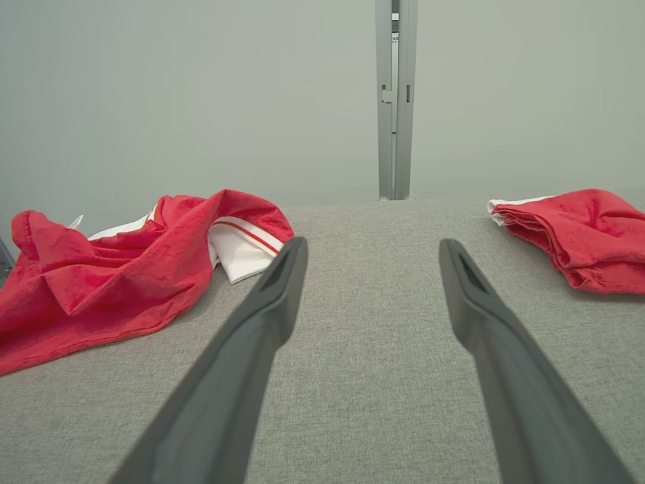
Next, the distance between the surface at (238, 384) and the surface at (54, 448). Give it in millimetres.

Just about 243mm.

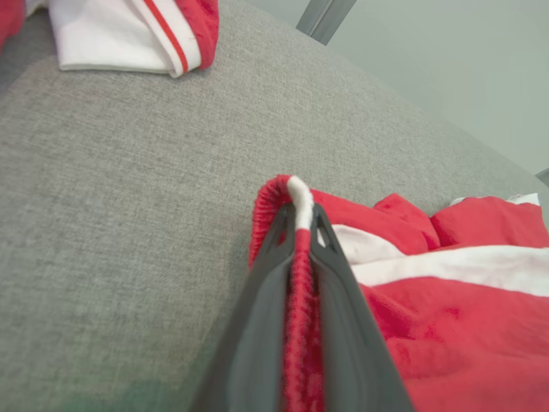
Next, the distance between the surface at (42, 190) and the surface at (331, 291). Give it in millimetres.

Just about 106mm.

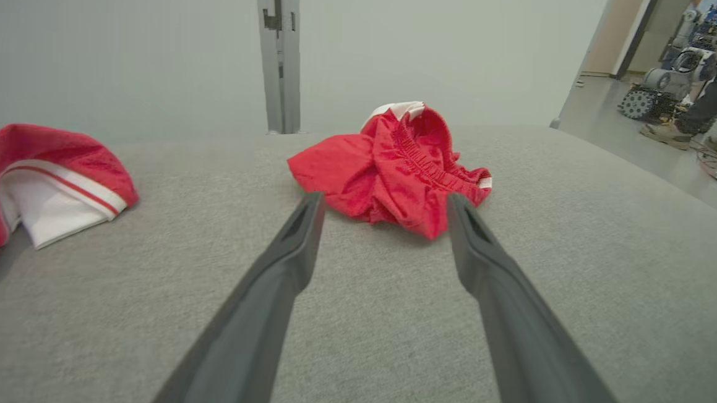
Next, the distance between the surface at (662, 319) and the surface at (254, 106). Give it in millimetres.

Just about 751mm.

